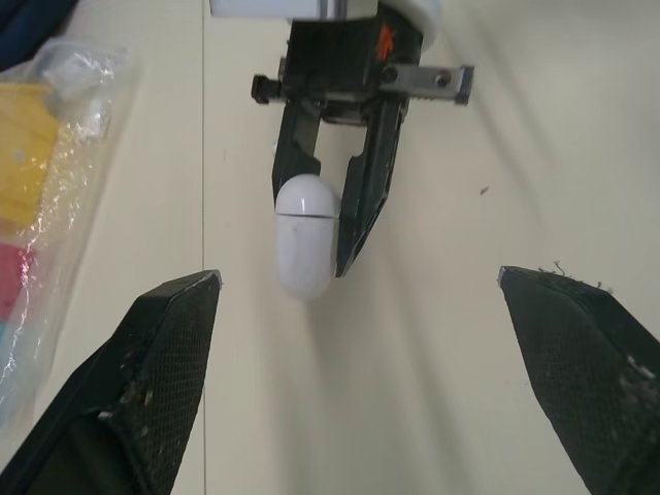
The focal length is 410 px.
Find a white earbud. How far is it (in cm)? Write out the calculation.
Location: (307, 206)
Edge pixels: (307, 174), (307, 299)
Size in the image = 299 - 174 = 125 px
True size ≈ 5.0 cm
Distance from the camera = focal length · true size / size in the image = 410 · 5.0 / 125 = 16.4 cm
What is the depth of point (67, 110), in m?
0.45
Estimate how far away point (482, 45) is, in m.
0.32
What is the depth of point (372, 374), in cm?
25.7
